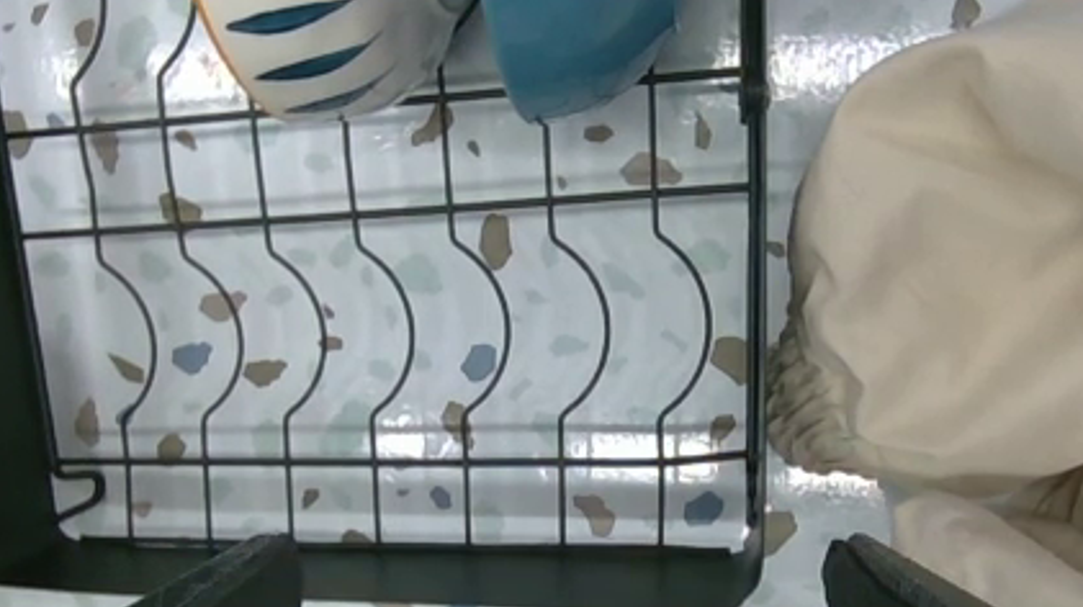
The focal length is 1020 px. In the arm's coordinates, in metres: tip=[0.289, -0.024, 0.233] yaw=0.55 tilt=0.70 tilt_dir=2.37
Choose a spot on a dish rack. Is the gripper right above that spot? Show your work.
Dish rack: pixel (436, 338)
Going straight down, the gripper lands at: (694, 358)
Gap right in the picture: about -0.098 m
Gap up in the picture: about 0.005 m
Picture right, in the arm's axes = (cos(yaw), sin(yaw)) = (cos(0.55), sin(0.55)) = (0.853, 0.523)
Picture up, in the arm's axes = (-sin(yaw), cos(yaw)) = (-0.523, 0.853)
Move = gap right * picture right + gap up * picture up = -0.098 * (0.853, 0.523) + 0.005 * (-0.523, 0.853) = (-0.086, -0.047) m
New position = tip + move = (0.289, -0.024) + (-0.086, -0.047) = (0.203, -0.071) m
Length of the move = sqrt((-0.086)^2 + (-0.047)^2) = 0.098 m
Lined up (within 0.02 m)? 0.098 >= 0.02, so no
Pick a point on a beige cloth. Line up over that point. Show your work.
Beige cloth: pixel (1081, 245)
Going straight down, the gripper lands at: (694, 358)
Gap right in the picture: about 0.109 m
Gap up in the picture: about 0.042 m
Picture right, in the arm's axes = (cos(yaw), sin(yaw)) = (cos(0.55), sin(0.55)) = (0.853, 0.523)
Picture up, in the arm's axes = (-sin(yaw), cos(yaw)) = (-0.523, 0.853)
Move = gap right * picture right + gap up * picture up = 0.109 * (0.853, 0.523) + 0.042 * (-0.523, 0.853) = (0.071, 0.093) m
New position = tip + move = (0.289, -0.024) + (0.071, 0.093) = (0.360, 0.069) m
Length of the move = sqrt(0.071^2 + 0.093^2) = 0.117 m
Lined up before the move (within 0.02 m)? 0.117 >= 0.02, so no
